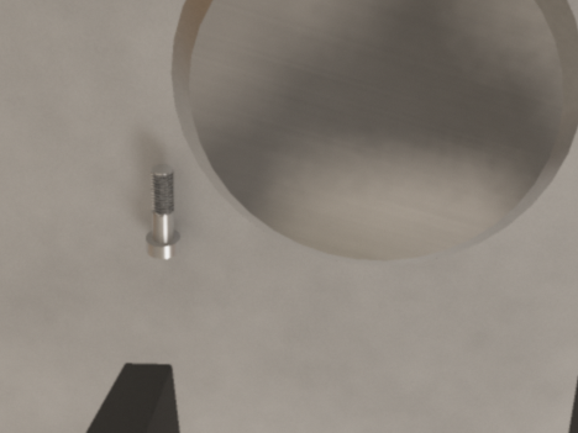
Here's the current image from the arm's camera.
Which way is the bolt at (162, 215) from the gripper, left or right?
left
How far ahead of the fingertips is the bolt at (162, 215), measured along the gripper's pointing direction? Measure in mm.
roughly 119 mm
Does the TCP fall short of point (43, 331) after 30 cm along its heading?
no
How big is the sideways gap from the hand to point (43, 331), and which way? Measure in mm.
139 mm left
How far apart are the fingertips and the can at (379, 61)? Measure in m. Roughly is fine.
roughly 0.07 m
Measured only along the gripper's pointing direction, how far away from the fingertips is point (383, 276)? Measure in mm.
roughly 127 mm
